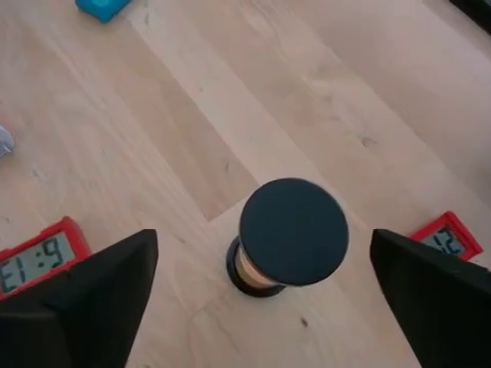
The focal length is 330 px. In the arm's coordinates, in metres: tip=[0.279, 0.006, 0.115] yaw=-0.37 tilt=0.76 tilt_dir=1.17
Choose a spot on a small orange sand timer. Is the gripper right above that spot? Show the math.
Small orange sand timer: at (293, 237)
Where the gripper would land: (257, 254)
Error right in the image ~ 0.015 m
Error up in the image ~ 0.007 m
Image right, in the arm's axes = (cos(yaw), sin(yaw)) = (cos(-0.37), sin(-0.37)) = (0.932, -0.362)
Image up, in the arm's axes = (-sin(yaw), cos(yaw)) = (0.362, 0.932)
Move = error right * image right + error up * image up = 0.015 * (0.932, -0.362) + 0.007 * (0.362, 0.932) = (0.017, 0.001) m
Goal = tip + move = (0.279, 0.006) + (0.017, 0.001) = (0.296, 0.007) m
Length of the move = sqrt(0.017**2 + 0.001**2) = 0.017 m
Lined up (within 0.02 m)? 0.017 < 0.02, so yes
